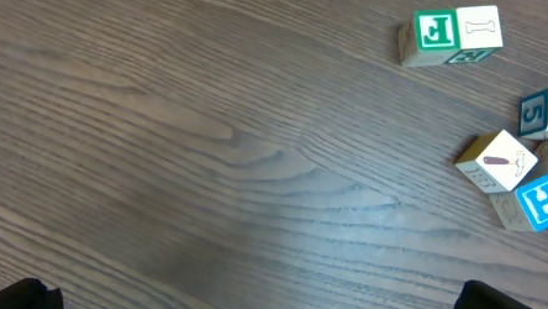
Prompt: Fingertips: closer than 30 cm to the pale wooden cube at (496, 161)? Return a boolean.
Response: True

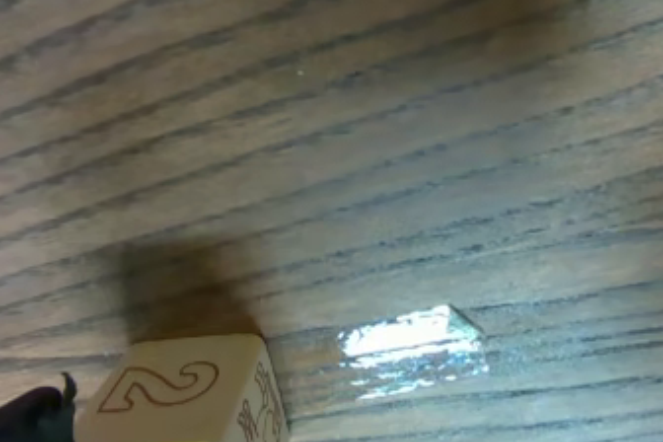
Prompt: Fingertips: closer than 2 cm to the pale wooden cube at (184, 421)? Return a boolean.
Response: False

